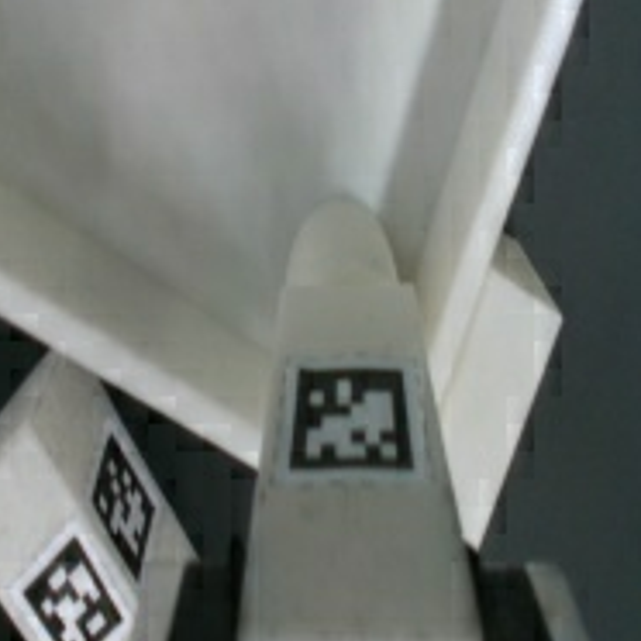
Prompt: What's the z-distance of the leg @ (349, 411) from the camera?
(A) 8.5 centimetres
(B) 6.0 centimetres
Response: (A)

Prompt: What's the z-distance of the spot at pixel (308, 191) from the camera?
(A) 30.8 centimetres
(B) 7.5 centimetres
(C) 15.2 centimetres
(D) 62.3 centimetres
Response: (C)

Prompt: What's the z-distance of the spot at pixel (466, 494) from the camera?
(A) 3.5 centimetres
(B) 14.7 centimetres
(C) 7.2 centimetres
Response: (B)

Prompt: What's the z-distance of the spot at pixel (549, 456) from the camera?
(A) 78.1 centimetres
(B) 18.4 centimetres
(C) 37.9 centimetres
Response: (B)

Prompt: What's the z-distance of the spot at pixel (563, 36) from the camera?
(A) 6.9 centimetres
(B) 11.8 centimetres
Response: (B)

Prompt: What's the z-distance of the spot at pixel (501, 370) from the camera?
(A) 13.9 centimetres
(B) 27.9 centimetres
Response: (A)

